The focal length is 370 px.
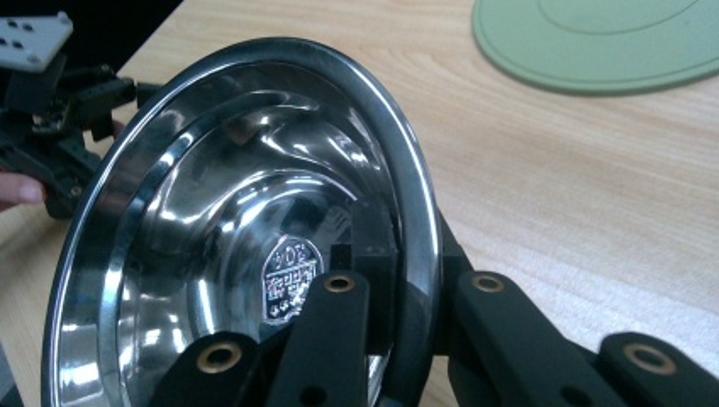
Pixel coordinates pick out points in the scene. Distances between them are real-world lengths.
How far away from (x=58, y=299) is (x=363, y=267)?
149 millimetres

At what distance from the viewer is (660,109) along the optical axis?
0.560ft

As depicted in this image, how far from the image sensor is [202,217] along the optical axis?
18.2cm

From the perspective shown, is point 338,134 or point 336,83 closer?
point 336,83

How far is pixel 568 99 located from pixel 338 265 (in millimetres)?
170

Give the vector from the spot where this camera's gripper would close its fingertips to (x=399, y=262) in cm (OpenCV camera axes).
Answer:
(0.0, 0.6, -3.2)

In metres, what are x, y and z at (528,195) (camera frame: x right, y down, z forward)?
(0.081, -0.003, 0.176)

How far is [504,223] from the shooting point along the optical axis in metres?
0.174

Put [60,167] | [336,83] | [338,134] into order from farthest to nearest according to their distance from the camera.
[60,167], [338,134], [336,83]

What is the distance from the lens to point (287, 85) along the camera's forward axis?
13.7 cm

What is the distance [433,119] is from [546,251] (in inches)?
3.96

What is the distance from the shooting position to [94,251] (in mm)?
165

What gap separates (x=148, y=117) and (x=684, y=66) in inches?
9.76

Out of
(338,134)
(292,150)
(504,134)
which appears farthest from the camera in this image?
(504,134)

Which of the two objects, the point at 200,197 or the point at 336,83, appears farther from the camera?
the point at 200,197

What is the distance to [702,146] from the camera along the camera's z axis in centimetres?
15.6

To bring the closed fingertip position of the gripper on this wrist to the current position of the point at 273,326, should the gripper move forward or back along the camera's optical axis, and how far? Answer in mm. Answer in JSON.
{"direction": "forward", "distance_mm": 50}

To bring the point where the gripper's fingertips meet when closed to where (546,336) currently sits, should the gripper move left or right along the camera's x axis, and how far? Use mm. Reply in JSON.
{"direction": "right", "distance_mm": 20}

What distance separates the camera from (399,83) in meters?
0.247

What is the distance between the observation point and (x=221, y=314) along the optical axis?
0.574ft

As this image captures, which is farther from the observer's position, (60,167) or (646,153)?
(60,167)

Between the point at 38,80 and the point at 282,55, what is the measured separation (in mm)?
215

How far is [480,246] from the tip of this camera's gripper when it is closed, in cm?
7.9

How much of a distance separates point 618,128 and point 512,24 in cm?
9.6

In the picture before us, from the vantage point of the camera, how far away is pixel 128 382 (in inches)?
6.04

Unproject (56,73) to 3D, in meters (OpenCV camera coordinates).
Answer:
(-0.200, -0.086, 0.242)

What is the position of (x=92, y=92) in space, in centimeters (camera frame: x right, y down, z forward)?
(-20.7, -8.6, 28.5)
